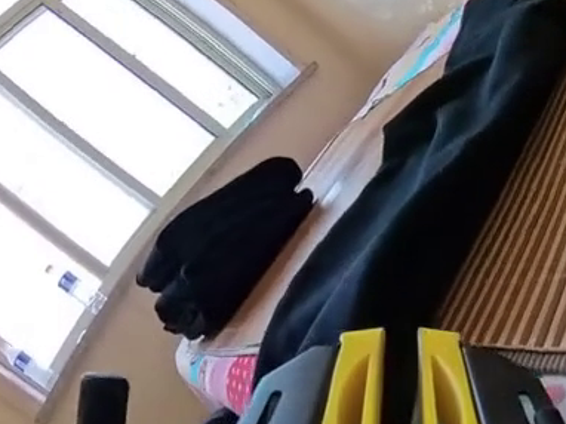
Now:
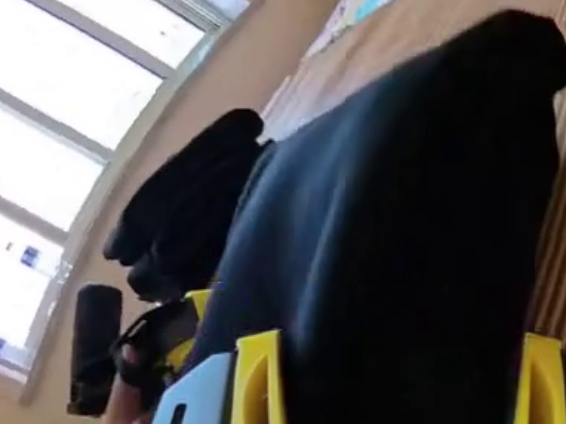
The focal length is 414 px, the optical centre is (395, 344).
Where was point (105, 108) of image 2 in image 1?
[158, 157]
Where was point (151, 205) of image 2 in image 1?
[187, 233]
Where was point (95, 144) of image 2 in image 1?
[145, 189]
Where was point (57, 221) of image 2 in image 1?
[99, 255]
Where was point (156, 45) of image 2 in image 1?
[212, 105]
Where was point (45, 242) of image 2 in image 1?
[84, 272]
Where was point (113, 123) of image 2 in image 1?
[164, 172]
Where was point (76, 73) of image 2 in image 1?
[134, 119]
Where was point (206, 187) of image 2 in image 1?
[241, 223]
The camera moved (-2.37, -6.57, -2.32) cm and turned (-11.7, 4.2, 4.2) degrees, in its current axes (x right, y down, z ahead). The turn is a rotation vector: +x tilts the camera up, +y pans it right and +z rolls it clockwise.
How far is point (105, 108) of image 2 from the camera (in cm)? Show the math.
Match in image 1: (158, 157)
Lens distortion: too large to triangulate
Depth: about 138.1 cm
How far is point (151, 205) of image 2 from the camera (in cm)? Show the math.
Match in image 1: (187, 233)
Lens distortion: too large to triangulate
Depth: about 64.9 cm
